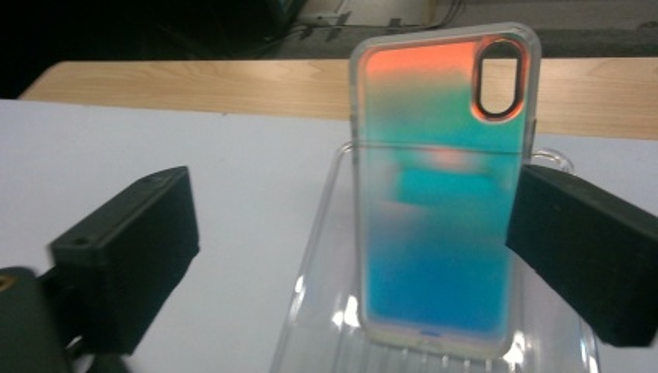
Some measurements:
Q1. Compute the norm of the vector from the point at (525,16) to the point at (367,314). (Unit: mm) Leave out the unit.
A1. 1461

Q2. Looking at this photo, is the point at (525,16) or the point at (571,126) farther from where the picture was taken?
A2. point at (525,16)

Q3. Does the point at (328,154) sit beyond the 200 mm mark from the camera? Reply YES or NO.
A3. YES

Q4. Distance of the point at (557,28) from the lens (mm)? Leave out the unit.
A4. 1171

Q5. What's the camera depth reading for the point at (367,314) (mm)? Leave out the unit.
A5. 184

